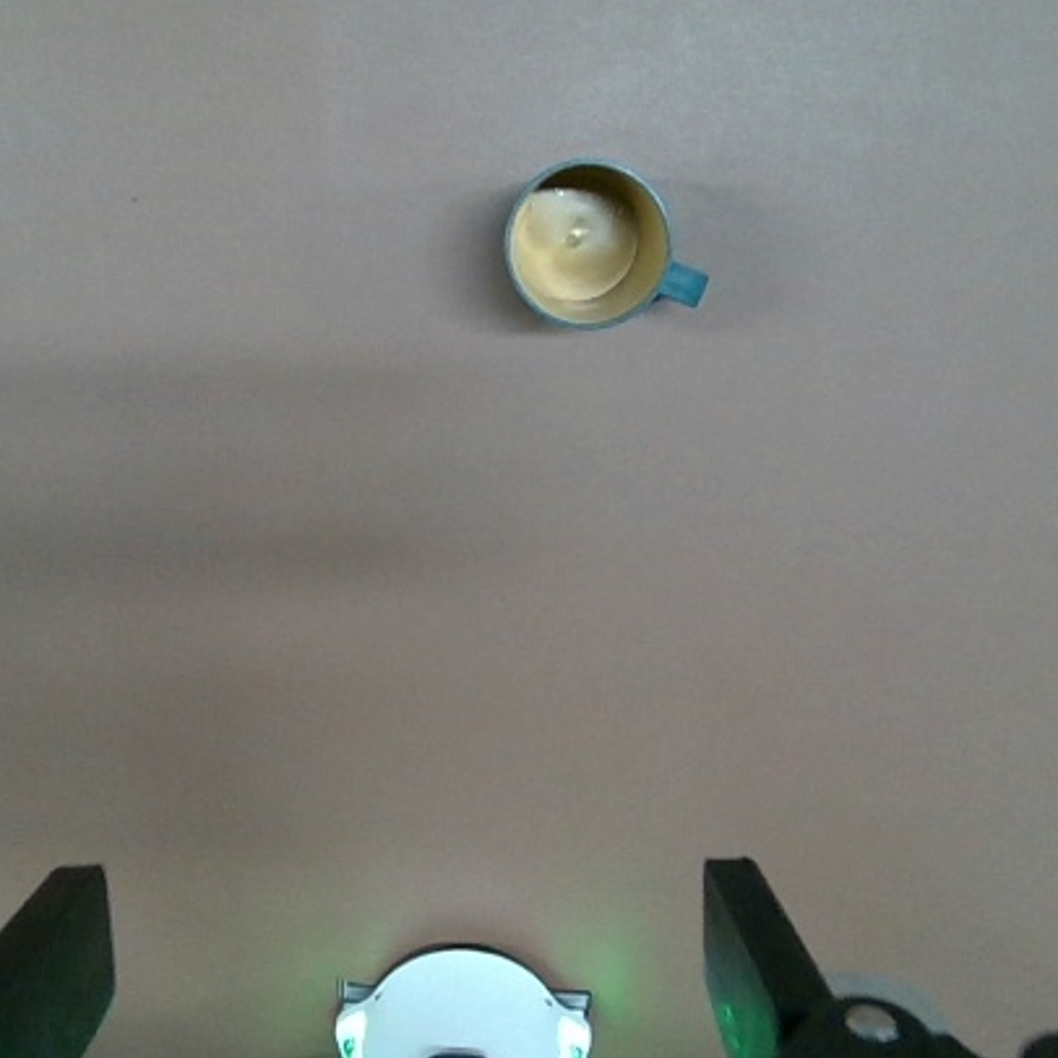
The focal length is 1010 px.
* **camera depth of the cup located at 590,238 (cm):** 58
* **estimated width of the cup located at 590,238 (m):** 0.09
